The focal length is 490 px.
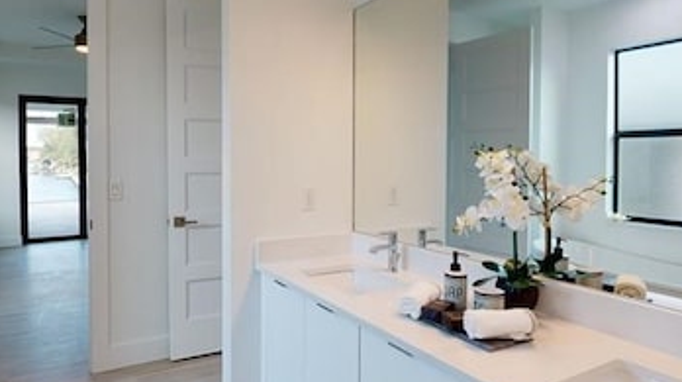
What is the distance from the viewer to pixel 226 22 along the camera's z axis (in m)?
2.13

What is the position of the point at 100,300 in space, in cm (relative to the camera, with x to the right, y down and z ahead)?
(-144, 65, 288)

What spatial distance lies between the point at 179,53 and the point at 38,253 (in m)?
4.69

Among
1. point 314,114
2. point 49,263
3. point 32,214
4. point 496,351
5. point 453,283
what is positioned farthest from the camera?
point 32,214

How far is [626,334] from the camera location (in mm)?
1414

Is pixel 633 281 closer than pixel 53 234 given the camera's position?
Yes

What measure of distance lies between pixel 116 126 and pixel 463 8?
6.82ft

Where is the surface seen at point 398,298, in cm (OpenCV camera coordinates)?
(20, 38, 179)

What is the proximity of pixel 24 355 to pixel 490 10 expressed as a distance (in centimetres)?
338

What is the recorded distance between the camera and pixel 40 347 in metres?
3.24

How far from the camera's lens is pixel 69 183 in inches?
285

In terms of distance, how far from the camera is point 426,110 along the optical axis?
225 centimetres

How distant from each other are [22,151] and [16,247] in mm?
1340

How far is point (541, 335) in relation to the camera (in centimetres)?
144

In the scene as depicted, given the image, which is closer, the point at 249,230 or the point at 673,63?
the point at 673,63

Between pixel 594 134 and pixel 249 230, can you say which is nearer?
pixel 594 134

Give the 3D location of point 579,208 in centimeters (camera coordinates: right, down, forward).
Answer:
(73, 5, 158)

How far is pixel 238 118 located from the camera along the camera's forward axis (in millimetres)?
2165

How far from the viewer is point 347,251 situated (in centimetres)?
249

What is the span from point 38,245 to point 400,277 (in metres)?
6.46

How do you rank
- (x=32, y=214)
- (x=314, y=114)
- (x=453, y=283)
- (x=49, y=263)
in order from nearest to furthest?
(x=453, y=283) < (x=314, y=114) < (x=49, y=263) < (x=32, y=214)

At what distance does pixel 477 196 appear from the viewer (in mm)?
2017

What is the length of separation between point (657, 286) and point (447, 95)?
107 centimetres
